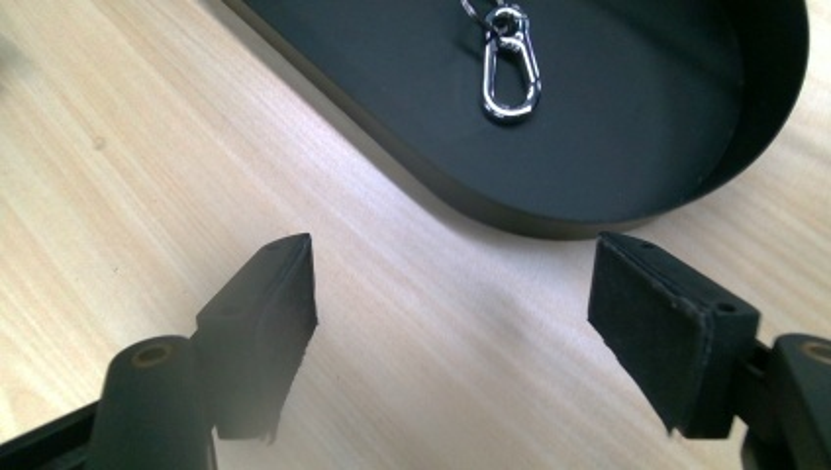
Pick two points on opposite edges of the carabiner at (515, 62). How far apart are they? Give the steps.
Physical size ≈ 2.0 cm
Opposite edges: (485, 62), (536, 62)
Size in pixels = 536 − 485 = 51 px
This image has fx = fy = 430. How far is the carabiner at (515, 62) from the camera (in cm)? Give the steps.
Distance = focal length × physical size ÷ size in pixels = 430 × 2.0 ÷ 51 = 16.9 cm
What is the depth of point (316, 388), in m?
0.15
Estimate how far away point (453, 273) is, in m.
0.16
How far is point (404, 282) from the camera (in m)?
0.16
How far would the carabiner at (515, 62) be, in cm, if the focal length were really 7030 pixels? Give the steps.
Distance = focal length × physical size ÷ size in pixels = 7030 × 2.0 ÷ 51 = 275.7 cm
